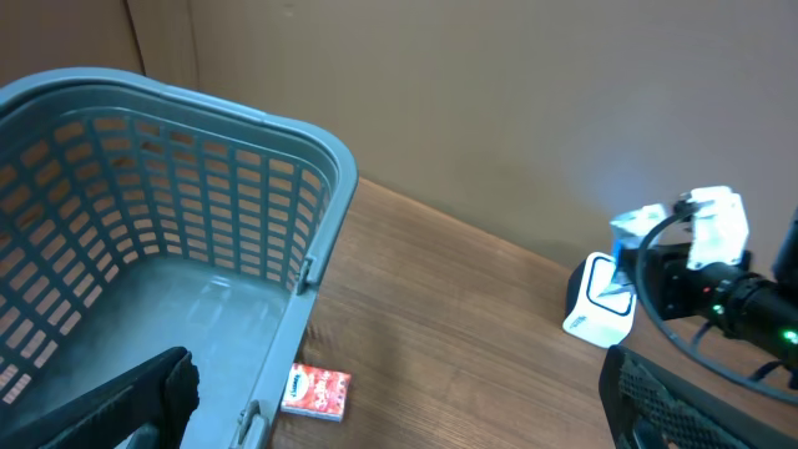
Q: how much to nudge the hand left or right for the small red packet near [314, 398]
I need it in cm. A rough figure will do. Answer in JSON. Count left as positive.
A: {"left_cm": 10}
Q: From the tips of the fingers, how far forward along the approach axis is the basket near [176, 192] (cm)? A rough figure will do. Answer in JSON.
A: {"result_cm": 35}
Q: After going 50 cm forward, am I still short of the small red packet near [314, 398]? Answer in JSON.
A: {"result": false}
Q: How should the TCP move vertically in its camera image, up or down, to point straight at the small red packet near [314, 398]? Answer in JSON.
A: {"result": "down"}
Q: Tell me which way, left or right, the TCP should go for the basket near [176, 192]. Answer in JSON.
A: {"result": "left"}
